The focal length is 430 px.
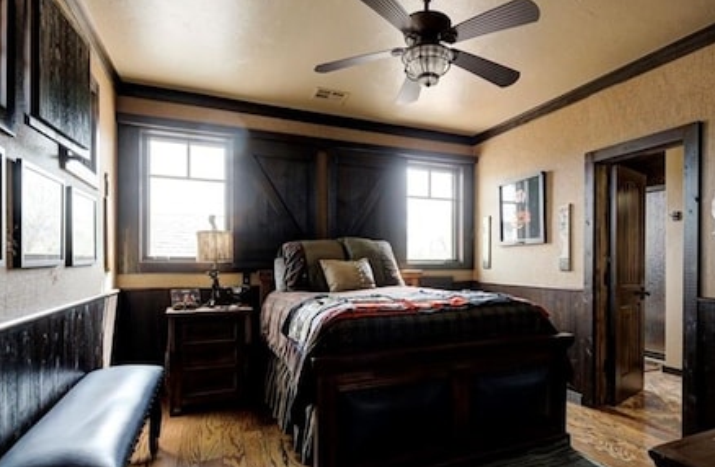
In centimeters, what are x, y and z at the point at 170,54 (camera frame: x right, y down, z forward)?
(-135, -131, 353)

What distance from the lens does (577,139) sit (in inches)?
147

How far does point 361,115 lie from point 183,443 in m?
3.38

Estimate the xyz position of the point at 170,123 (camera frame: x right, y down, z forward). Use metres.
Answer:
(-1.64, -0.96, 4.21)

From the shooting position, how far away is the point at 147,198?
4174 millimetres

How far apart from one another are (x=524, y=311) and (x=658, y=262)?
3.51 metres

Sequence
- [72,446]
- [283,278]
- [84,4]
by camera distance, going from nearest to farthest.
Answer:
[72,446] < [84,4] < [283,278]

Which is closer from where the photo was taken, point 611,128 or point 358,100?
point 611,128

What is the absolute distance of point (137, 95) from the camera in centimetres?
414

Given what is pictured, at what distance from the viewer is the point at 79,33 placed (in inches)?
109

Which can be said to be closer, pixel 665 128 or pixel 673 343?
pixel 665 128

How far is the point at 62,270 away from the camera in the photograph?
2.46 m

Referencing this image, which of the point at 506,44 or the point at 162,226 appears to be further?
the point at 162,226

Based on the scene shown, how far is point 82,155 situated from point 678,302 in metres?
5.33

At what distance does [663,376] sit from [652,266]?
4.58 ft

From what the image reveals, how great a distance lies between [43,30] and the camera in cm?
217

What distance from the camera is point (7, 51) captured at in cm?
191

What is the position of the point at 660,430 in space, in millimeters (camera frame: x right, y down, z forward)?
(2191, 1419, 2806)

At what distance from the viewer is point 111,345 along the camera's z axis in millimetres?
3726

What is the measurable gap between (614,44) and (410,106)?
1905 mm

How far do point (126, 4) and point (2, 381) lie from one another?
7.33ft

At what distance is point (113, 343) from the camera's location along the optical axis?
380 cm

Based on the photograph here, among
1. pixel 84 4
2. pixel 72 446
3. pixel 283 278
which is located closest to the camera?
pixel 72 446
